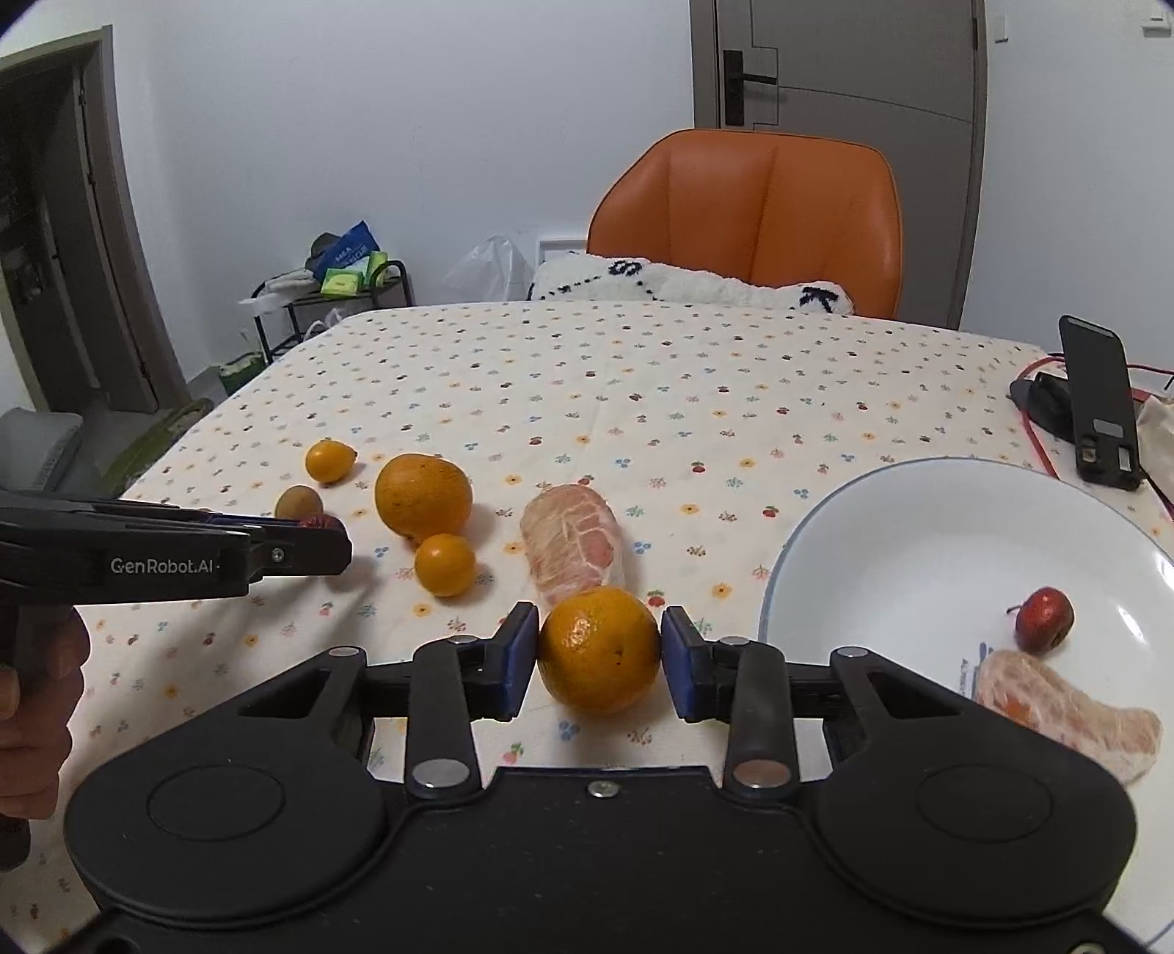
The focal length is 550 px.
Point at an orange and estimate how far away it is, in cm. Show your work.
Location: (596, 641)
Edge pixels: (599, 587), (599, 714)
Apparent size = 714 - 587 = 127 px
Actual size ≈ 3.2 cm
Depth = focal length * actual size / apparent size = 550 * 3.2 / 127 = 13.9 cm
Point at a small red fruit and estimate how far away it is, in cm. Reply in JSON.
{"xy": [1045, 617], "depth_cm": 14.7}
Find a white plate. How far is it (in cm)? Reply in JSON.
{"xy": [910, 564], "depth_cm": 19.1}
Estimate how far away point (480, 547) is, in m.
0.235
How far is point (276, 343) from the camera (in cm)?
195.4
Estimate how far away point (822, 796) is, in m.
0.050
